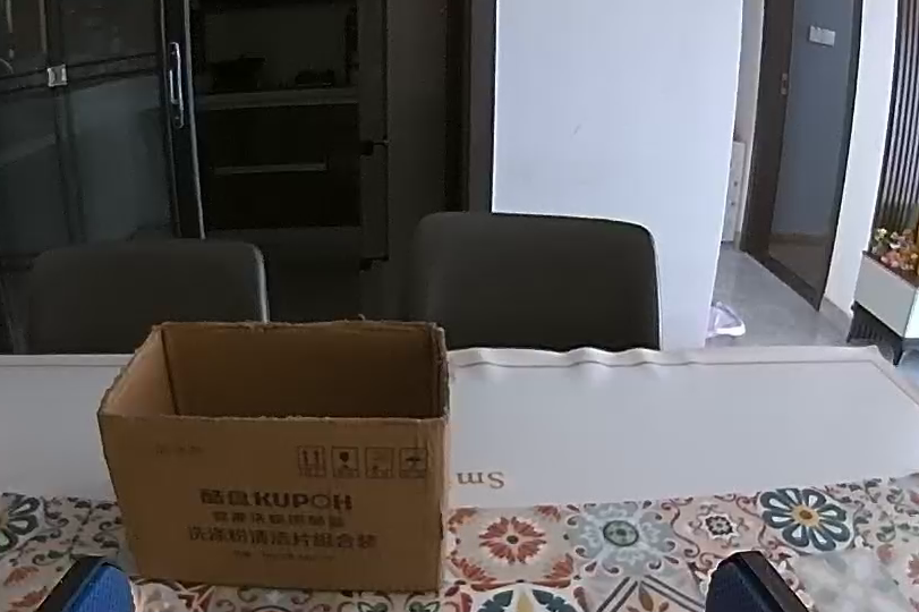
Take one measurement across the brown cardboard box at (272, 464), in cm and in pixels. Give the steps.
Physical size ≈ 20.4 cm
Edges: (270, 585), (275, 324)
Size in the image = √((275 − 270)² + (585 − 324)²) = 261 px
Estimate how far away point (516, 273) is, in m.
0.999
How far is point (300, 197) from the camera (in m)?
3.494
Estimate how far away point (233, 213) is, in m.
3.522
